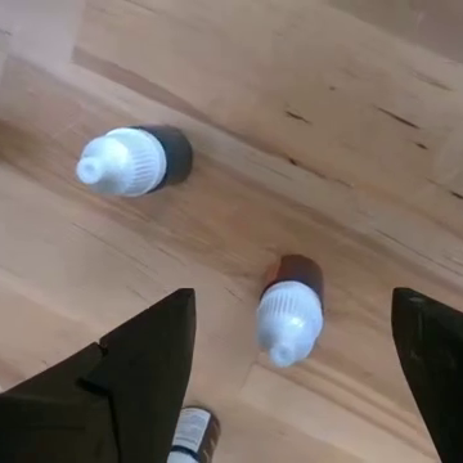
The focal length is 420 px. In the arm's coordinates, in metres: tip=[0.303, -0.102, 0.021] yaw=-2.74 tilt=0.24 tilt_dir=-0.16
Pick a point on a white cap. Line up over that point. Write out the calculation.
White cap: pixel (291, 314)
Spot straight below the gripper: (298, 305)
Gap right in the image ≈ -0.001 m
Gap up in the image ≈ -0.001 m
Image right, in the arm's axes = (cos(yaw), sin(yaw)) = (cos(-2.74), sin(-2.74)) = (-0.920, -0.391)
Image up, in the arm's axes = (-sin(yaw), cos(yaw)) = (0.391, -0.920)
Move = gap right × image right + gap up × image up = -0.001 × (-0.920, -0.391) + (-0.001) × (0.391, -0.920) = (0.001, 0.001) m
New position = tip + move = (0.303, -0.102) + (0.001, 0.001) = (0.304, -0.101) m
Distance to move = √(0.001² + 0.001²) = 0.001 m
Lined up already (within 0.02 m)? 0.001 < 0.02, so yes
